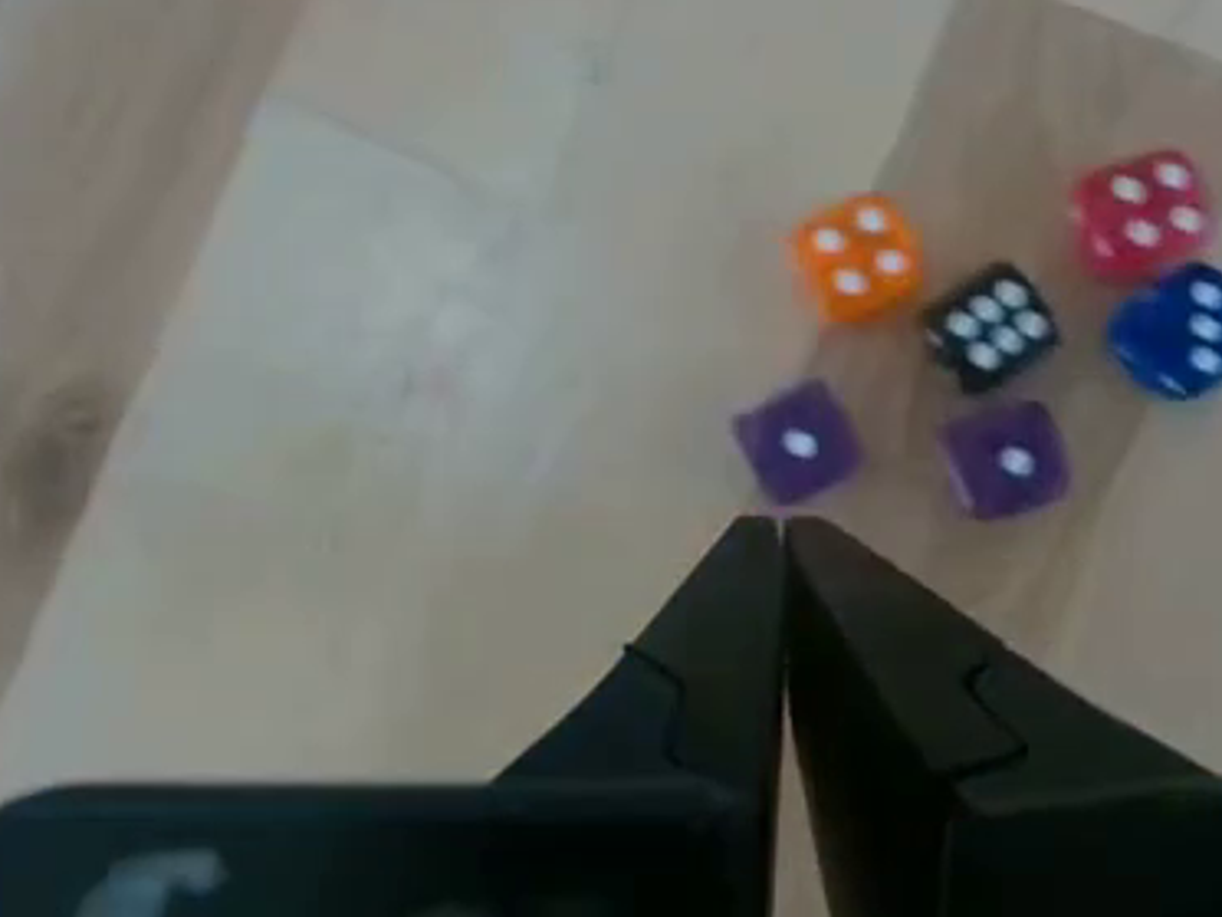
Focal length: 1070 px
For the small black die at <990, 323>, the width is 0.6 inches.
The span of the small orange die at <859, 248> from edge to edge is 0.6 inches.
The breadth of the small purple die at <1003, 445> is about 0.6 inches.
